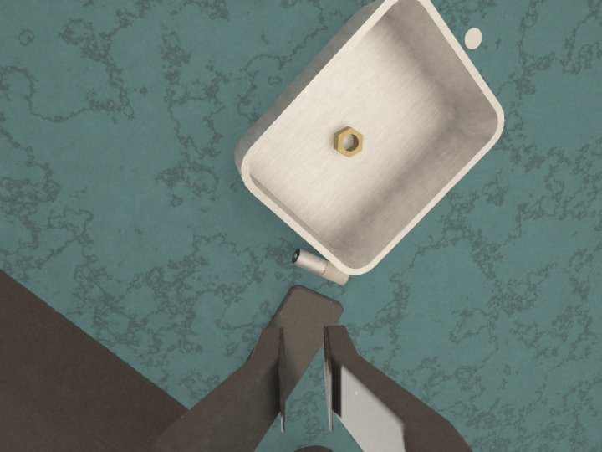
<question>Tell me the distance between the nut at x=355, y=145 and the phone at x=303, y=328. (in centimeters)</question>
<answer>Best guess: 21.5 centimeters.</answer>
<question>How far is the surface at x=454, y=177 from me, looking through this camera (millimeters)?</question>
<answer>About 375 millimeters from the camera.</answer>
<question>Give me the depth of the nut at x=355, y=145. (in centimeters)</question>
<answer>Its depth is about 40.3 centimeters.</answer>
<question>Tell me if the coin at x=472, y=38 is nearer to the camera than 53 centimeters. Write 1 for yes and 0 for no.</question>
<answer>1</answer>
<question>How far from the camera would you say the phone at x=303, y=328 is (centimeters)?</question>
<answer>About 46.3 centimeters.</answer>
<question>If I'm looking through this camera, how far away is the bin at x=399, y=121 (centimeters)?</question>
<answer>41.4 centimeters from the camera.</answer>
